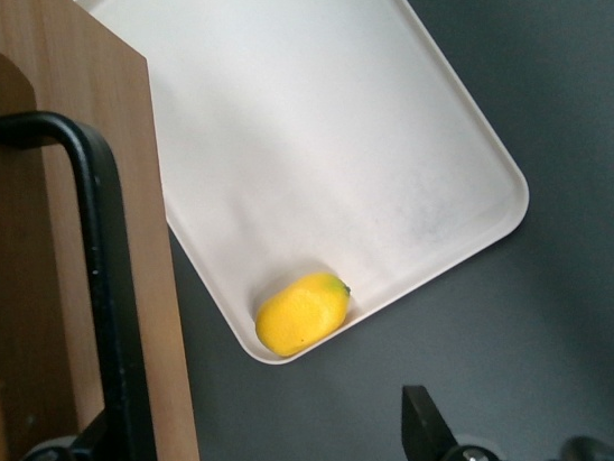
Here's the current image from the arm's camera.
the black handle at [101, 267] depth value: 11.3 centimetres
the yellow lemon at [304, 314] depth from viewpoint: 32.7 centimetres
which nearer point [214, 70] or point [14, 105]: point [14, 105]
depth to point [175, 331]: 22.1 centimetres
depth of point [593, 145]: 33.3 centimetres
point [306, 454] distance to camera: 37.6 centimetres
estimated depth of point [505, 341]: 34.7 centimetres
